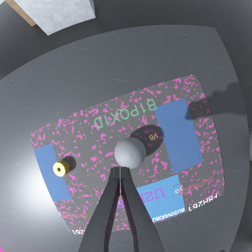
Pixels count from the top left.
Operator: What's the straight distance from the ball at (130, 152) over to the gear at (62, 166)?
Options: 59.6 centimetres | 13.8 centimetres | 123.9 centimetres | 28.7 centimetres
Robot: 13.8 centimetres
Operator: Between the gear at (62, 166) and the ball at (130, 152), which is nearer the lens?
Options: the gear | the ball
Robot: the ball
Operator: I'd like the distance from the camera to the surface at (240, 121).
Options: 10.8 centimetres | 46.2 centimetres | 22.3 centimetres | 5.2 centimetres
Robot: 22.3 centimetres
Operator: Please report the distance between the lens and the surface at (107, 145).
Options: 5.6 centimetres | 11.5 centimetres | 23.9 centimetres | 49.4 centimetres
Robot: 23.9 centimetres
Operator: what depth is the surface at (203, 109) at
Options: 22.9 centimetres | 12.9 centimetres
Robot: 22.9 centimetres
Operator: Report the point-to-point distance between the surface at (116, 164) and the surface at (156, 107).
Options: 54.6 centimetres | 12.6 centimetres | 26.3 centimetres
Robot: 12.6 centimetres
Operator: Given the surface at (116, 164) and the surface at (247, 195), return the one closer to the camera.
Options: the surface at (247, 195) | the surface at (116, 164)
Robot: the surface at (116, 164)
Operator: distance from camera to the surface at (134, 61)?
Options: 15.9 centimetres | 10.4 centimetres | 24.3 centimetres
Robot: 24.3 centimetres
